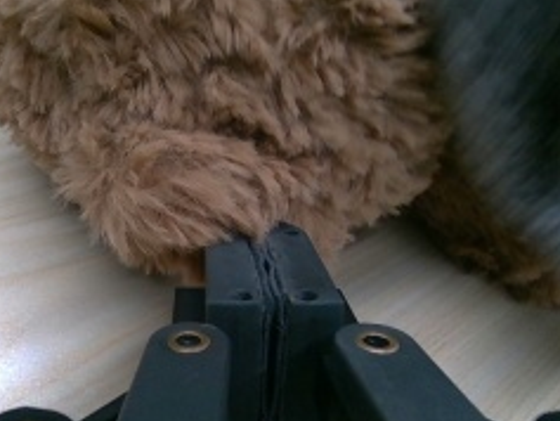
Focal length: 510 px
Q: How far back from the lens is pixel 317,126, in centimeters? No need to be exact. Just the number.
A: 11
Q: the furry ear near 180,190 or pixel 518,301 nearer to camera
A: furry ear near 180,190
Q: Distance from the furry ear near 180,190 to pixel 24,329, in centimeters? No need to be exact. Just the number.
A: 6
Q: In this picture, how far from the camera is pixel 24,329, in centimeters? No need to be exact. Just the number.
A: 12
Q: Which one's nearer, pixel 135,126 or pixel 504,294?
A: pixel 135,126
